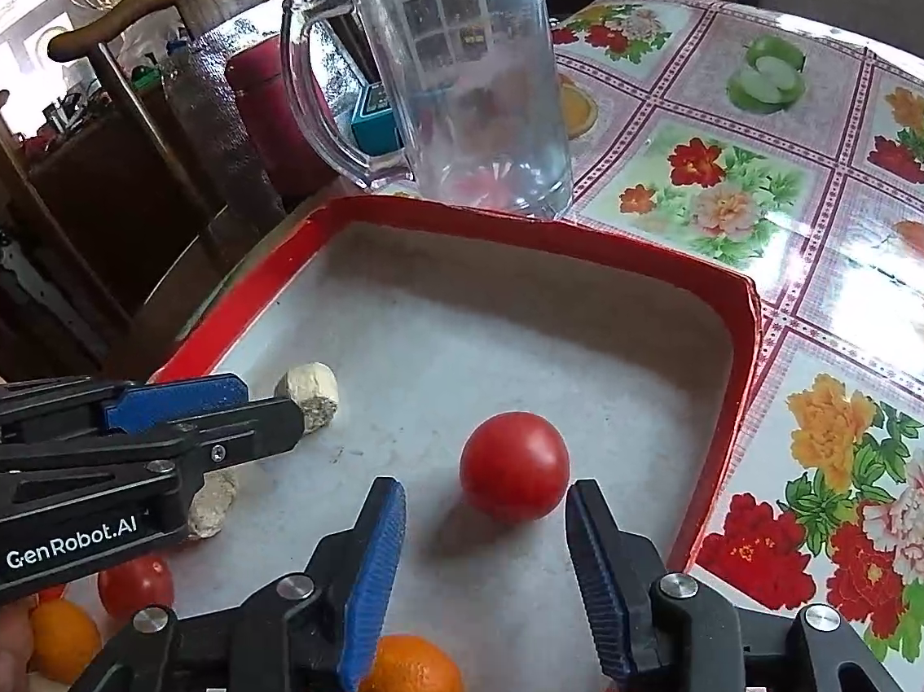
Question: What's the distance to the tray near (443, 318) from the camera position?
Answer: Maybe 0.207 m.

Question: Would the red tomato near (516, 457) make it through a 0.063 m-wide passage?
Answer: Yes.

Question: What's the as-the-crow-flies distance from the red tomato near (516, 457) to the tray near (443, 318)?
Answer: 0.089 m

